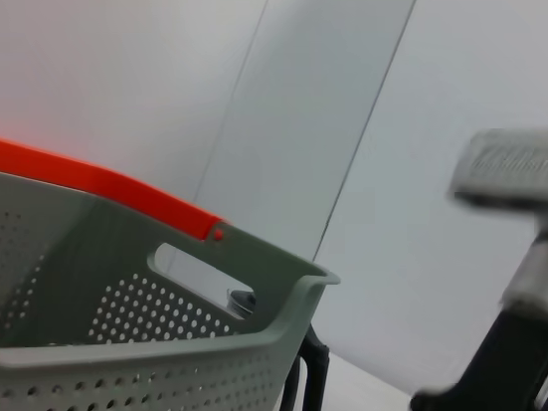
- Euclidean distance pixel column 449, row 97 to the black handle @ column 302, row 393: 51.8 centimetres
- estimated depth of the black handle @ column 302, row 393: 61.2 centimetres
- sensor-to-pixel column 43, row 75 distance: 46.8 centimetres
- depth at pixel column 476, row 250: 88.8 centimetres
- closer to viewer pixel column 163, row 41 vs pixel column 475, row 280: Pixel column 163, row 41
